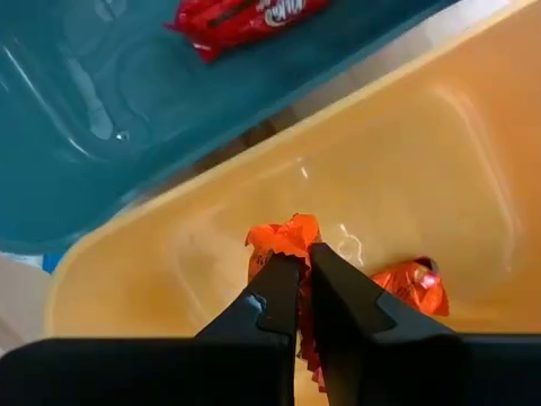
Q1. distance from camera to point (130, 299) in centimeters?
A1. 14.6

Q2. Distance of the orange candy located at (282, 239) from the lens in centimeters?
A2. 10.0

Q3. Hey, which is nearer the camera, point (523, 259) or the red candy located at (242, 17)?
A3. red candy located at (242, 17)

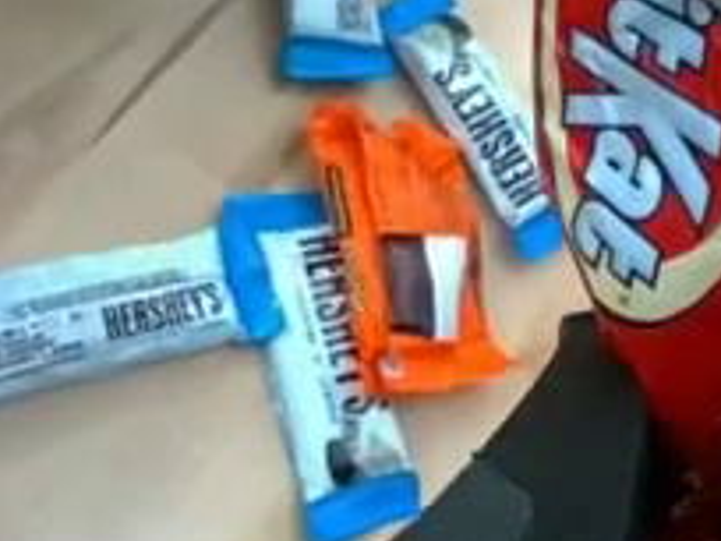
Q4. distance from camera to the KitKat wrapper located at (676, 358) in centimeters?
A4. 8.4

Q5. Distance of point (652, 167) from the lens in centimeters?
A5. 8.1

